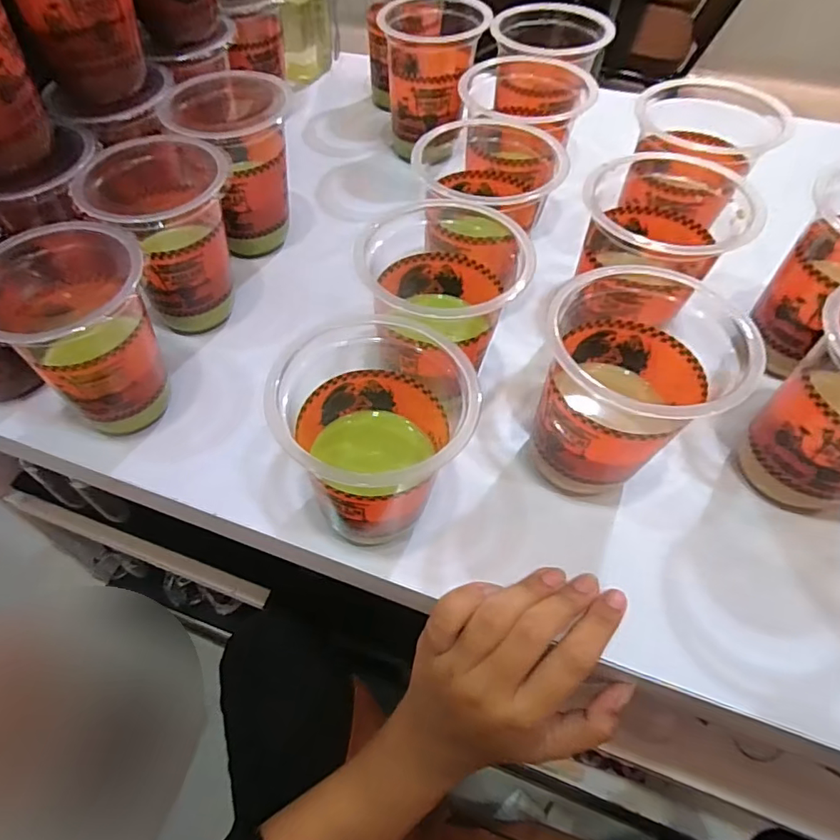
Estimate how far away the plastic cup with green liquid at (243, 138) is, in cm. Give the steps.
Endpoints: (236, 70), (236, 257)
Physical size ≈ 14.2 cm
Apparent size = 257 - 70 = 187 px
Focal length ≈ 530 px
Distance from the camera = focal length * physical size / apparent size = 530 * 14.2 / 187 = 40.2 cm
